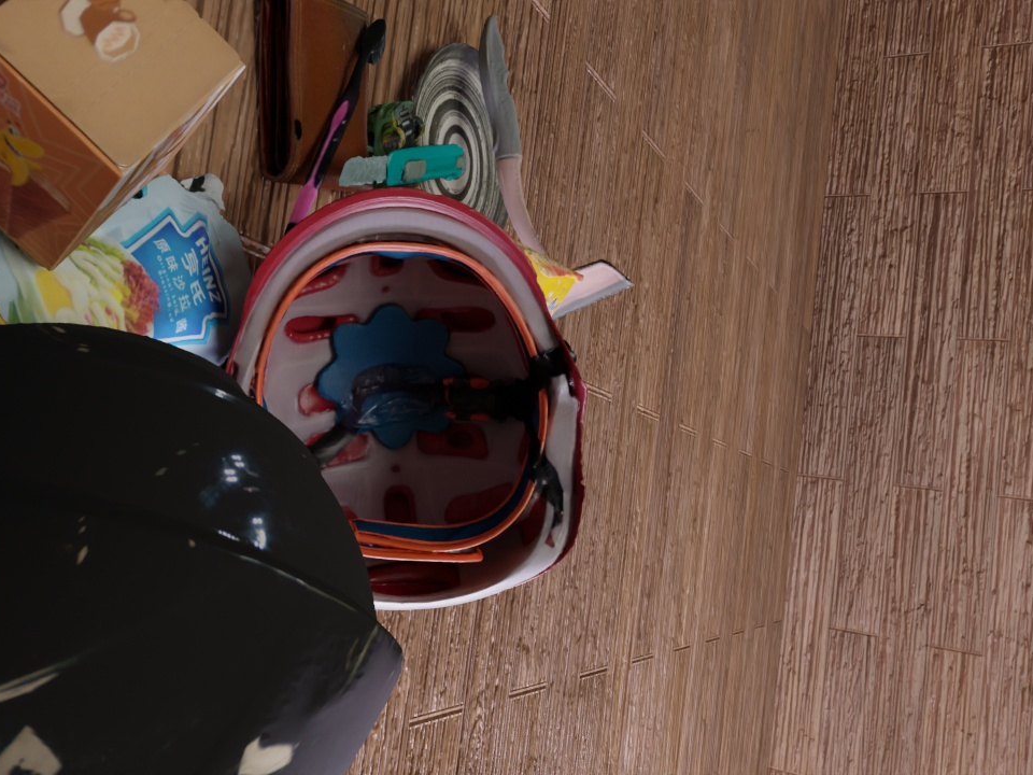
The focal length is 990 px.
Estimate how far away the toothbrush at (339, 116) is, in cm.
62.6
